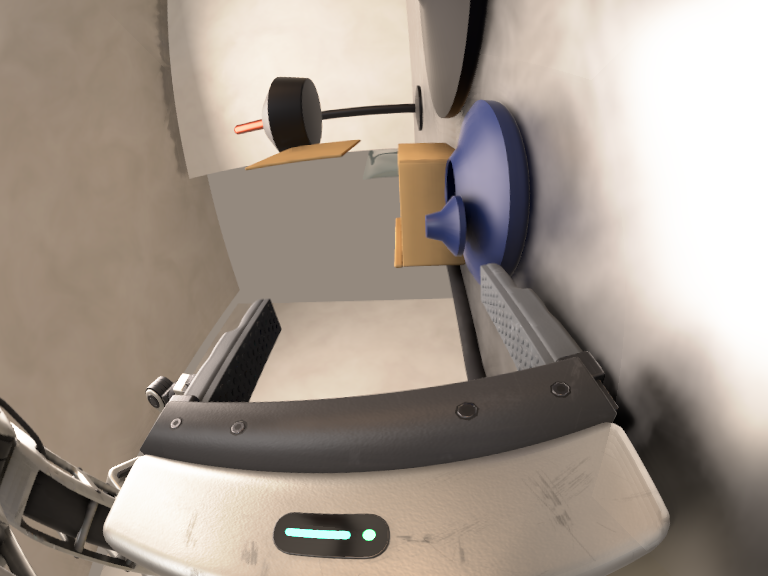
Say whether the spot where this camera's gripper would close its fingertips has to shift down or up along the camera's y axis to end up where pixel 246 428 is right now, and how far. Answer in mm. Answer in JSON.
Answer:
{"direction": "down", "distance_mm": 26}

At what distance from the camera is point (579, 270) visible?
0.284ft

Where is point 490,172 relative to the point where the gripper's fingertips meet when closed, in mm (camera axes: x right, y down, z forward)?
(53, -58, -25)

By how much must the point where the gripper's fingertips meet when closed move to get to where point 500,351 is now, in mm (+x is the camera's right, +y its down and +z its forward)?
(76, 34, 25)

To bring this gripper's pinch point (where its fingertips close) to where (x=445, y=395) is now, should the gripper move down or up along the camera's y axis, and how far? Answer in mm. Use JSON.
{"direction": "down", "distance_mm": 17}

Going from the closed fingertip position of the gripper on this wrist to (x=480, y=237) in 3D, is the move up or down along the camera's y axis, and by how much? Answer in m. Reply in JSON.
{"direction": "up", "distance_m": 0.031}

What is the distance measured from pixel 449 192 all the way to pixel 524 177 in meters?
0.082

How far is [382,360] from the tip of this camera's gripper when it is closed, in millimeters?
1994

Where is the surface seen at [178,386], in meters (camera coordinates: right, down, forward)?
(-0.393, 0.189, 0.476)

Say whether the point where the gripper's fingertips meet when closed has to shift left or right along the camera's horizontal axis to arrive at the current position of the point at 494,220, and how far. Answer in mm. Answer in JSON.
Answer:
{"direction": "right", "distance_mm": 55}

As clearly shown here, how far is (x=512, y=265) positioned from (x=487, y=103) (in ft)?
0.279

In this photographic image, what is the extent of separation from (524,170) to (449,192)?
3.23 inches

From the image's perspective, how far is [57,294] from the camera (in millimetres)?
935

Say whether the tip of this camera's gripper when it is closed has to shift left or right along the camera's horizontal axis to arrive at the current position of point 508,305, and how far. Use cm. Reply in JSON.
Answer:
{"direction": "right", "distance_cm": 5.1}

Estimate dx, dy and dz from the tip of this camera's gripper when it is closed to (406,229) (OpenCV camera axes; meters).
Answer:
(0.024, -0.057, 0.112)

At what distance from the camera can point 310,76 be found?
5.271ft

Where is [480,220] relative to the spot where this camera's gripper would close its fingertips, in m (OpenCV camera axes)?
(0.052, -0.039, -0.008)

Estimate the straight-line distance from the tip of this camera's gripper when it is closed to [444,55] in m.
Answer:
0.215

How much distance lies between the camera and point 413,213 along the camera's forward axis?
0.256 m

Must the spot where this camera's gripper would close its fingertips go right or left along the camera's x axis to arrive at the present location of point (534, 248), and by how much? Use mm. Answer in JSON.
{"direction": "right", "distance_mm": 71}
